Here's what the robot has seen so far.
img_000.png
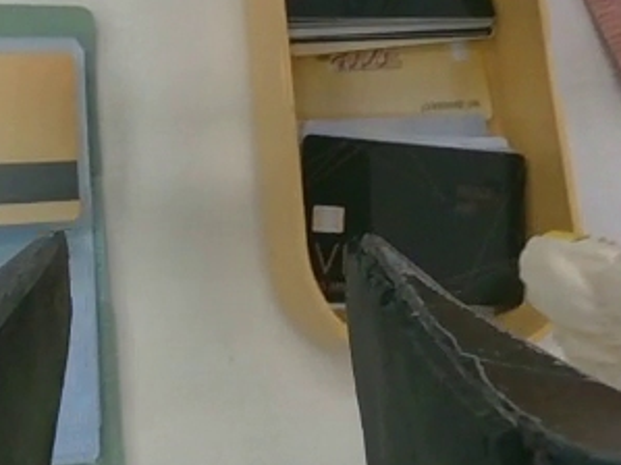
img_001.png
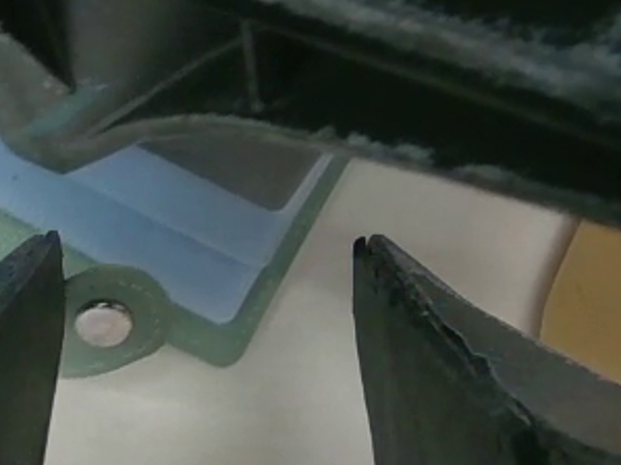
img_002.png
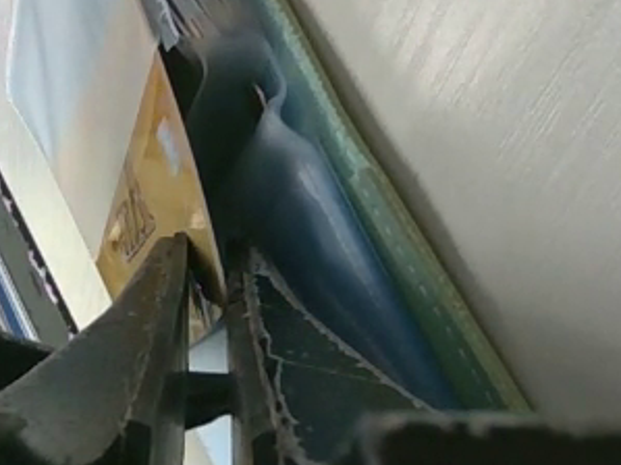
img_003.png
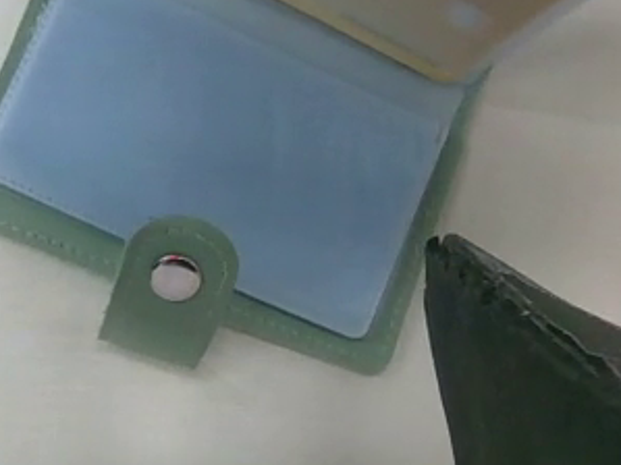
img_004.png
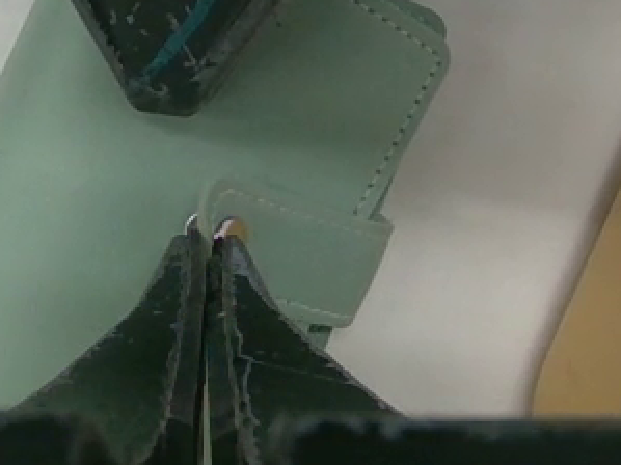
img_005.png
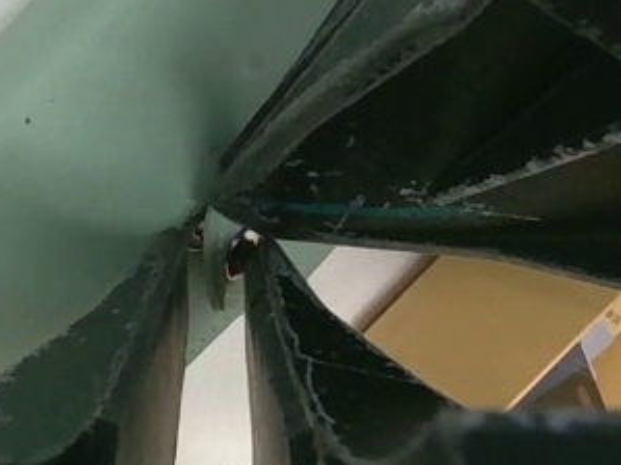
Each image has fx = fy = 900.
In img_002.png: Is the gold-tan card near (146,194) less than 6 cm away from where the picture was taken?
No
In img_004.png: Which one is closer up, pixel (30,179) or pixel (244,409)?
Pixel (244,409)
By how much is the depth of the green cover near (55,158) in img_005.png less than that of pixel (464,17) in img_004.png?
6.5 cm
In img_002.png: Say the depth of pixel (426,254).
About 12.1 cm
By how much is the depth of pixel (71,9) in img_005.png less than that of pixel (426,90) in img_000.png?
20.7 cm
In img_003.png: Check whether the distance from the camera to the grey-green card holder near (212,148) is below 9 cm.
No
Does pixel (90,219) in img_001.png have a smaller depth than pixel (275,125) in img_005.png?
No
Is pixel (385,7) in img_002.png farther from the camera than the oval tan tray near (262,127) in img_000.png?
No
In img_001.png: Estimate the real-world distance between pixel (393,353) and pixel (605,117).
About 7.5 cm
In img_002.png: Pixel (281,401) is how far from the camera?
About 8.3 cm
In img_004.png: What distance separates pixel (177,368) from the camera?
About 9.1 cm
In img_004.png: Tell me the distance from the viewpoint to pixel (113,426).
About 7.3 cm
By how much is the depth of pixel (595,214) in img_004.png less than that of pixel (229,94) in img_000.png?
10.8 cm
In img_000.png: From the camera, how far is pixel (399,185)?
About 30.8 cm
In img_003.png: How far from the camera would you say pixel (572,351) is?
About 9.8 cm
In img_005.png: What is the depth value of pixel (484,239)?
About 12.2 cm
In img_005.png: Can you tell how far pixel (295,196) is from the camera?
About 12.9 cm
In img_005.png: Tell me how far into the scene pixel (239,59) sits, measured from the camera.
About 13.8 cm
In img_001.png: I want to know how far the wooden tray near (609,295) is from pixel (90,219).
About 10.9 cm
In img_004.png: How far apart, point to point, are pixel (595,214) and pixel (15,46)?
About 13.2 cm
